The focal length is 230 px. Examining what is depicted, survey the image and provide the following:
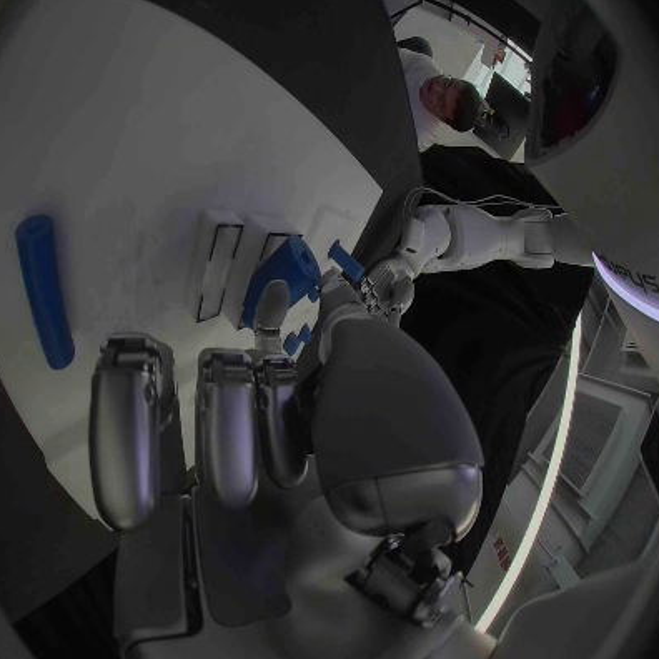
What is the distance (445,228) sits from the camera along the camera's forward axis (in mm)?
408

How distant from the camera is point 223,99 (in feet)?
0.24

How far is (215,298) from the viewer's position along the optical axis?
0.13 meters

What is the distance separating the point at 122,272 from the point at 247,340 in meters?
0.15

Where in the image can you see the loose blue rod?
(45, 288)

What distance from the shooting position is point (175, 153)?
2.71 inches

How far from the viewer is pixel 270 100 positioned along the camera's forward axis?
0.301 feet

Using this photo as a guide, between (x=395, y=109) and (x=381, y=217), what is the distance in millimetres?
185

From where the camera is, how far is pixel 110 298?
0.238ft

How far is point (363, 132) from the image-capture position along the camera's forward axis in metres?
0.18

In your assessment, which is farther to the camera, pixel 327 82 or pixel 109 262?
pixel 327 82

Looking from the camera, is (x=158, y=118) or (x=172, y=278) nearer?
(x=158, y=118)

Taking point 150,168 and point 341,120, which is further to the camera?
point 341,120

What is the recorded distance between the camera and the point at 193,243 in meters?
0.10

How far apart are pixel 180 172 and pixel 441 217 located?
46.0 centimetres

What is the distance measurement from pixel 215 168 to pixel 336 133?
10.8 cm

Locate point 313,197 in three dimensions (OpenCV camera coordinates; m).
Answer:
(-0.012, -0.089, 0.176)

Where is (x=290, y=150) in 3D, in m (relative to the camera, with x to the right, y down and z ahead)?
(-0.023, -0.092, 0.125)
